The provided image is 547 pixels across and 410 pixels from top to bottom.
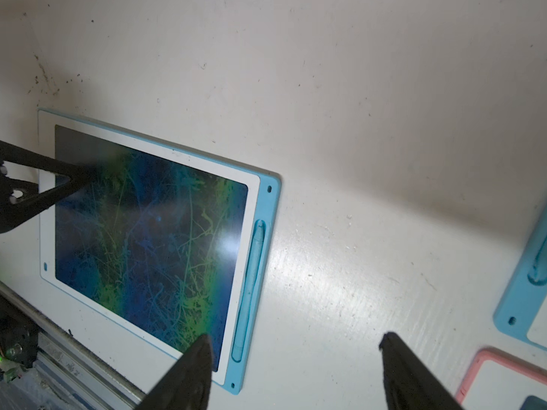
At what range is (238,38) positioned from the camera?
0.618 ft

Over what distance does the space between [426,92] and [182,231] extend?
208 millimetres

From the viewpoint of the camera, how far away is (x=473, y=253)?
0.147 metres

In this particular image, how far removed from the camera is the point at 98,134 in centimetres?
25.1

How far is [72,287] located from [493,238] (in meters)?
0.391

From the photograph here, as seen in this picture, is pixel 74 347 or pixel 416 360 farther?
pixel 74 347

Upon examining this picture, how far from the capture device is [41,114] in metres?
0.278

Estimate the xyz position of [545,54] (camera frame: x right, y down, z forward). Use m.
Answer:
(0.143, -0.074, 0.124)

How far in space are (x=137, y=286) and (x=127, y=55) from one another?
0.197 m

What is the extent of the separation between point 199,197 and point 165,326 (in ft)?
0.420

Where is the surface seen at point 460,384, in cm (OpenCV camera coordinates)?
(12.5, 11.2, 15.8)

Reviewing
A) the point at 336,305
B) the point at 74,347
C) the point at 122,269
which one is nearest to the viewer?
the point at 336,305

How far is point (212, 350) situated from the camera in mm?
234

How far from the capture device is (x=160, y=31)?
0.697 ft

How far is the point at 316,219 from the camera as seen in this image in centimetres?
18.3

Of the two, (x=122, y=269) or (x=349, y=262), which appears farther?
(x=122, y=269)

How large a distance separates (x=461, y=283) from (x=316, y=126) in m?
0.133

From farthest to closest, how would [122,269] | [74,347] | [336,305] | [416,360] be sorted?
1. [74,347]
2. [122,269]
3. [336,305]
4. [416,360]

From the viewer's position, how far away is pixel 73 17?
0.805 feet

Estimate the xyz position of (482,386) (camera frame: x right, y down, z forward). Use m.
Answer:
(0.135, 0.110, 0.152)

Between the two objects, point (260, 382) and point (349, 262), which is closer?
point (349, 262)

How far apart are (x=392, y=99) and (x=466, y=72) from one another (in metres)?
0.040

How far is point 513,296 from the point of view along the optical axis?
138 mm
